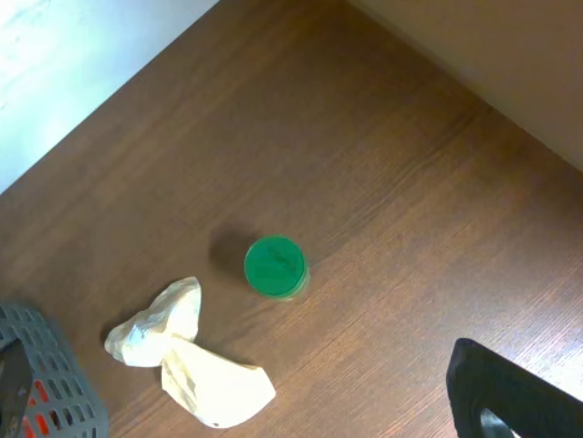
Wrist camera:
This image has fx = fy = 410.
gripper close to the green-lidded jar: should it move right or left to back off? Left
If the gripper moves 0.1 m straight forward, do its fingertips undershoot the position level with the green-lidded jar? Yes
